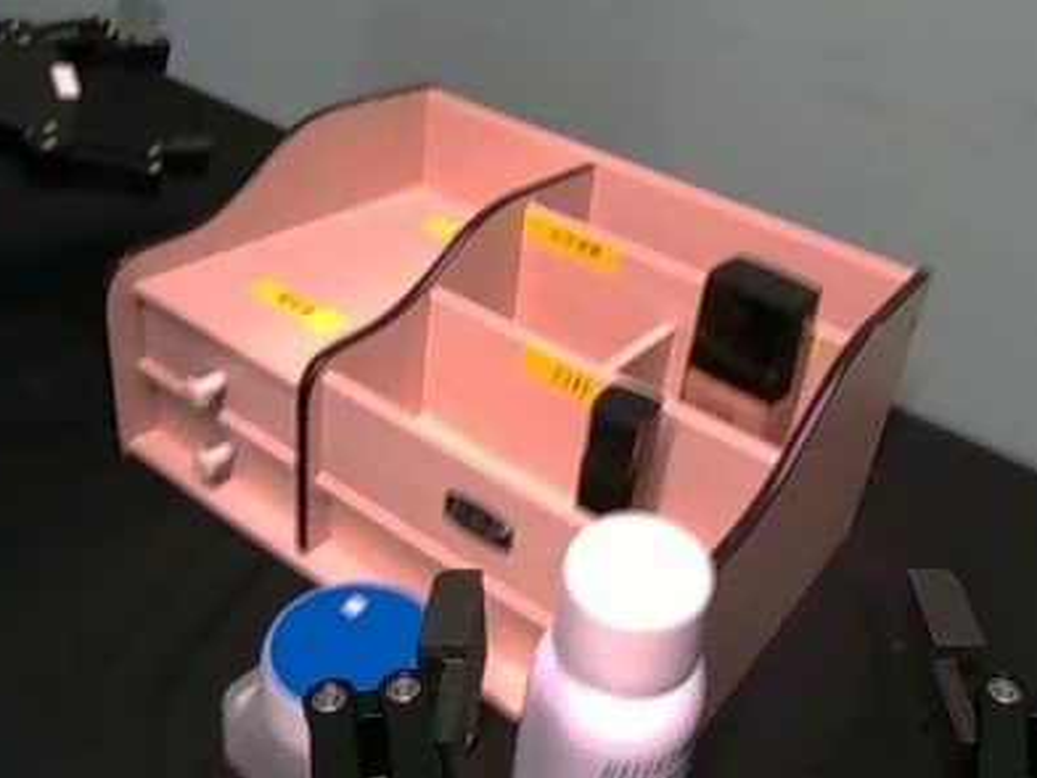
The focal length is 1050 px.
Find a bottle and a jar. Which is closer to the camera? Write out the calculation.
Bottle: pixel (615, 684), depth ≈ 23.6 cm
Jar: pixel (339, 631), depth ≈ 32.1 cm
Compare the depths: 23.6 < 32.1
Answer: bottle
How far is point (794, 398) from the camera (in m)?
0.394
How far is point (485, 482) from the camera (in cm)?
34.9
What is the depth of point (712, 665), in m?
0.351
